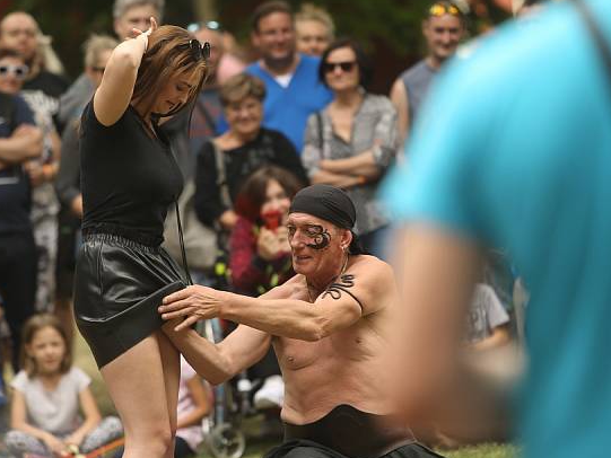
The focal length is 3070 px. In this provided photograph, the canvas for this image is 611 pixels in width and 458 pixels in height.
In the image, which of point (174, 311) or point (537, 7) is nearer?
point (174, 311)

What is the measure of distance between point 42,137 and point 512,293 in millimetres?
3101

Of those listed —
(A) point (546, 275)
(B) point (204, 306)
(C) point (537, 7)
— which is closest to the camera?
(A) point (546, 275)

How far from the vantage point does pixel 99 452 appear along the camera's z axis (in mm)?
16124

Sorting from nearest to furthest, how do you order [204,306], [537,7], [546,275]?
1. [546,275]
2. [204,306]
3. [537,7]

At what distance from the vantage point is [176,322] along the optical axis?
976 centimetres

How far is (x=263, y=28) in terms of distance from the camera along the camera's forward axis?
1818cm

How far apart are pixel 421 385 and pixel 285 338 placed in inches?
241

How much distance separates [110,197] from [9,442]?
6446 mm

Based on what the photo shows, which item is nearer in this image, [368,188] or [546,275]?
[546,275]

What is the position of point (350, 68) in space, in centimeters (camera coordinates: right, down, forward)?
(25, -90, 1710)

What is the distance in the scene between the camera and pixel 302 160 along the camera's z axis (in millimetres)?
16861

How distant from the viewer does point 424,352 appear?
12.9 feet

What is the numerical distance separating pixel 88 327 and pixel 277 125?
26.6 ft

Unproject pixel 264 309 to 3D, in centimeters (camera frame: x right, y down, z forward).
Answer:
(-12, 25, 944)

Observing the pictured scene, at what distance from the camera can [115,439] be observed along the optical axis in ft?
53.5

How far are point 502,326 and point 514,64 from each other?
12290 mm

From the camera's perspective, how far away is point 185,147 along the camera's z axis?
1727cm

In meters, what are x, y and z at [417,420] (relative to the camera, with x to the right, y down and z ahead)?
(0.15, 0.25, 4.06)

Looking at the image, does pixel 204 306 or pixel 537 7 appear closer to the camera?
pixel 204 306

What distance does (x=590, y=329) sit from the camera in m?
3.73

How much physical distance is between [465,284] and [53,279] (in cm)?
1454

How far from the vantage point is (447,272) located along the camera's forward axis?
382 centimetres
